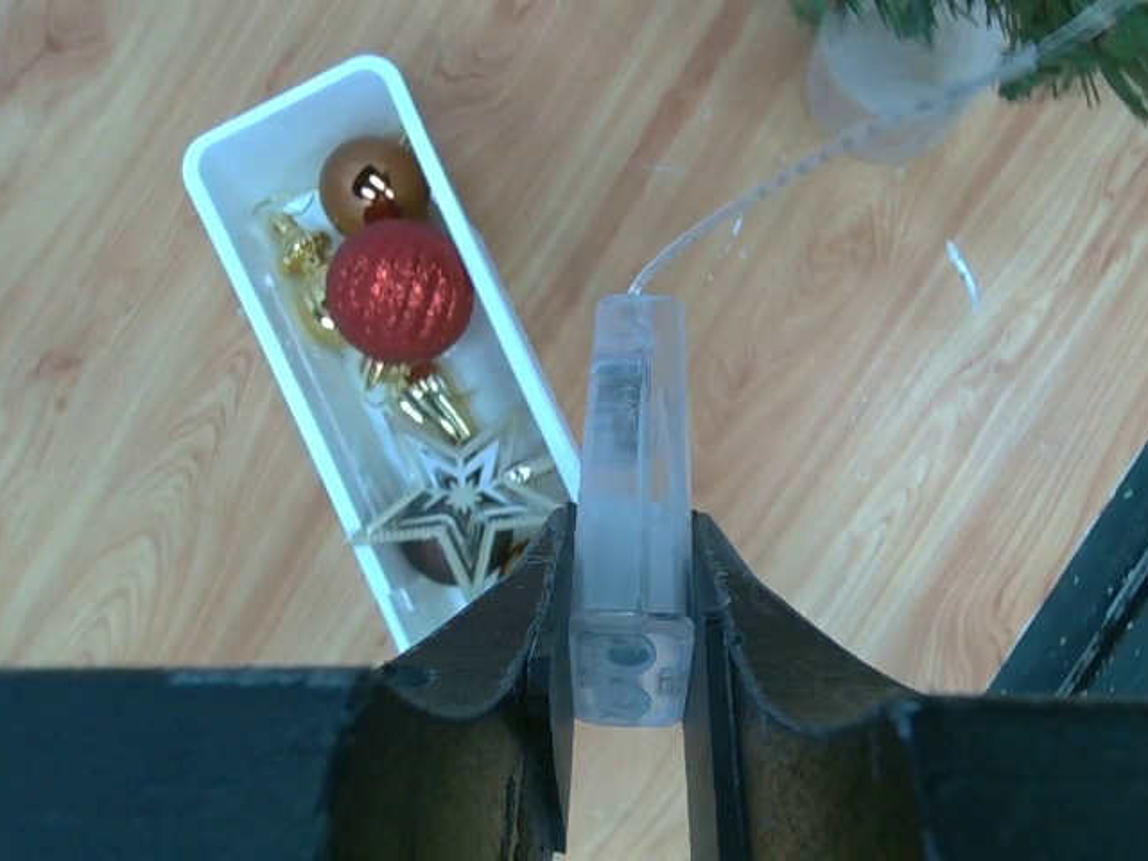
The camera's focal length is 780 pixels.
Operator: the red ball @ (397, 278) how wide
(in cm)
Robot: 5.5cm wide.
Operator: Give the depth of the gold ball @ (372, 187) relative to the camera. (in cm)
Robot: That's 32.8cm.
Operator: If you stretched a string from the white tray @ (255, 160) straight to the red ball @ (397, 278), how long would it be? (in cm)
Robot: Somewhere around 10.1cm.
